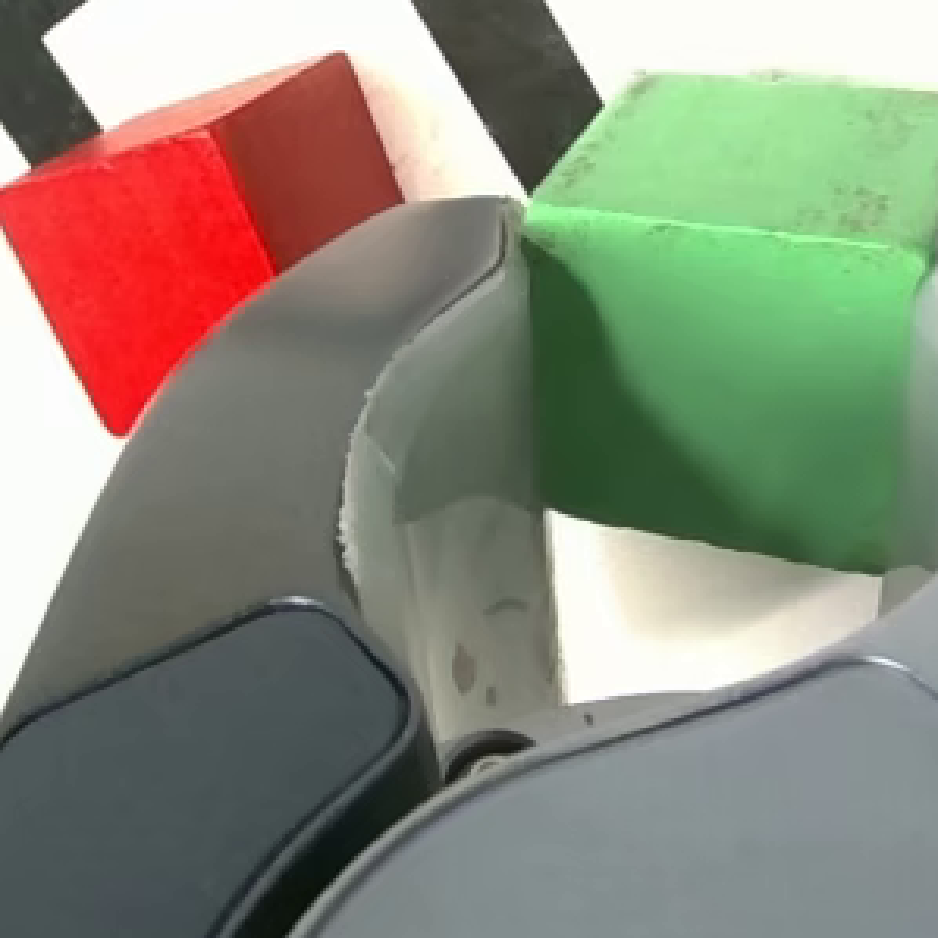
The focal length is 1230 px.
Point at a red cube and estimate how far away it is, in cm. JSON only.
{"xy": [174, 214], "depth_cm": 15.9}
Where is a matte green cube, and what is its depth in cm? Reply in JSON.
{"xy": [729, 233], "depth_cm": 10.8}
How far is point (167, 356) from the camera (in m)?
0.170
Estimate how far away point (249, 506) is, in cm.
8.2
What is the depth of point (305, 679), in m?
0.070
